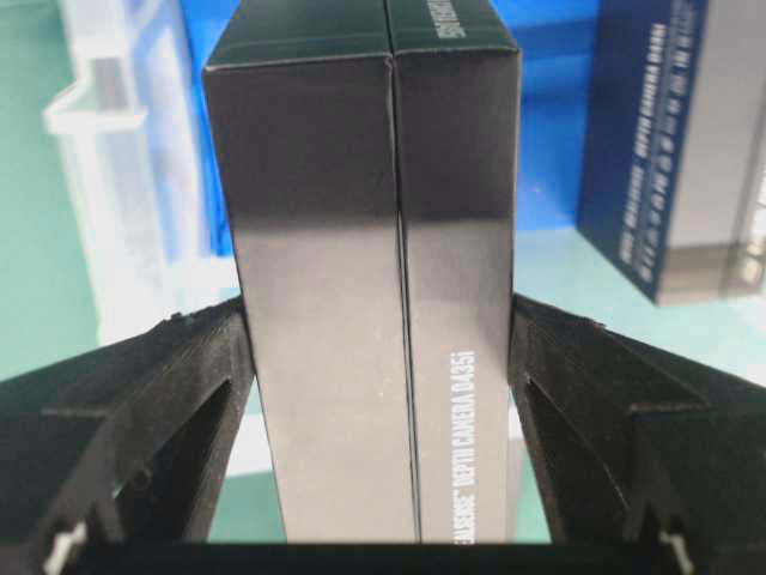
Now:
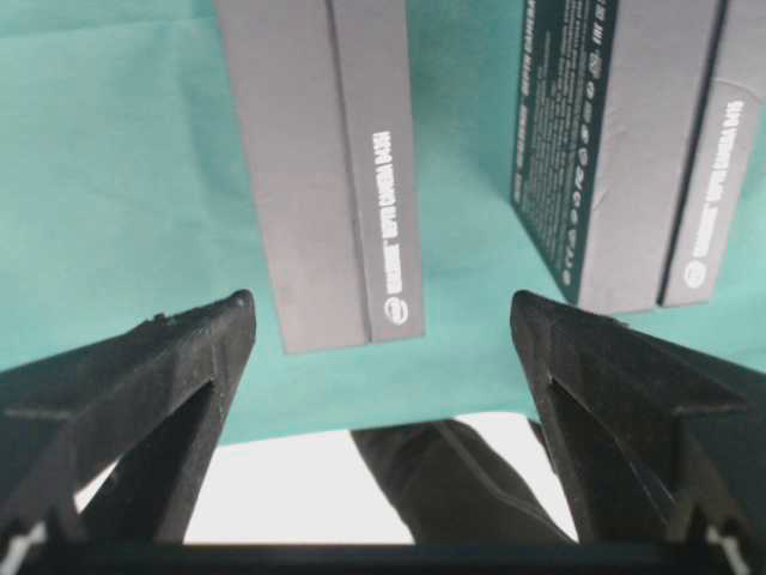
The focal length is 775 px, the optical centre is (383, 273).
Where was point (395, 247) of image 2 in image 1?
out of view
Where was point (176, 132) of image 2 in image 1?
hidden
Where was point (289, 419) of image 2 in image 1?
out of view
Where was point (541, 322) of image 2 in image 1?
on the gripper
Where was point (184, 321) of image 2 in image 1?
on the gripper
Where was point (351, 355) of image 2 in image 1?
out of view
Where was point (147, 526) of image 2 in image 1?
on the gripper
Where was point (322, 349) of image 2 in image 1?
out of view
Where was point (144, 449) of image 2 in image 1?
on the gripper
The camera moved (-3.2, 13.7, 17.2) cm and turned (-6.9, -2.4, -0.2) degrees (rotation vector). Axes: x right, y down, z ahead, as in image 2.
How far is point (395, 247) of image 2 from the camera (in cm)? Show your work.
Match in image 1: out of view, so can't triangulate
Estimated depth ≈ 26.4 cm
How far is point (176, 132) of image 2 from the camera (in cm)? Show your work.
Match in image 1: hidden, so can't triangulate
Estimated depth ≈ 32.5 cm
